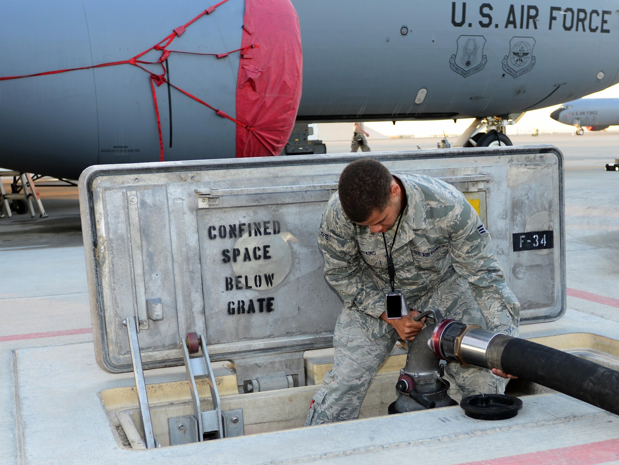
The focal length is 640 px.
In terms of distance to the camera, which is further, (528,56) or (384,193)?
(528,56)

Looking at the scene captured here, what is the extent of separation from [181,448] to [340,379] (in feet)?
3.14

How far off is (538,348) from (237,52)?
5466mm

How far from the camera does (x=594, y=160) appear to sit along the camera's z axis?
72.5ft

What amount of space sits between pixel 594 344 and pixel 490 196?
110 cm

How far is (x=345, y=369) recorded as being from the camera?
10.4ft

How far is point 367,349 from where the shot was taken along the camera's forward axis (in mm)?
3169

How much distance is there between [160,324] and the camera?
10.6ft

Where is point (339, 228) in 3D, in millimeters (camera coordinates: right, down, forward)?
(136, -18, 2937)

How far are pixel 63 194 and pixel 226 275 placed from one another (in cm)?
1381

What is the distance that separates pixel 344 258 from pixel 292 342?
0.66 m

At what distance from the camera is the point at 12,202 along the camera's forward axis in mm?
12711

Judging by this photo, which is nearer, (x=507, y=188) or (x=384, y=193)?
(x=384, y=193)

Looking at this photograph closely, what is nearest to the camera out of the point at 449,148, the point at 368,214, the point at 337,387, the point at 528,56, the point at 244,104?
the point at 368,214

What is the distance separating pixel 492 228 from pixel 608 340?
0.94 m

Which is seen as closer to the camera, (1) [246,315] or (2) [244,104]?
(1) [246,315]

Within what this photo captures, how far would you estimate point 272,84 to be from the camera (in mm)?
7292

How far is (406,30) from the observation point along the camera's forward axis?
992 centimetres

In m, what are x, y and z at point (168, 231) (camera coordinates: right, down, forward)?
(-0.71, 0.00, 3.19)

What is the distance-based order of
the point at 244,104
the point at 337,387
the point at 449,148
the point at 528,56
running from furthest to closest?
1. the point at 528,56
2. the point at 244,104
3. the point at 449,148
4. the point at 337,387

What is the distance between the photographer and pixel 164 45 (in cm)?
692

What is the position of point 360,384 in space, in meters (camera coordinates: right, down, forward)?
(0.25, 0.75, 3.16)

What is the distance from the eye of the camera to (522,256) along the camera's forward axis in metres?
3.84
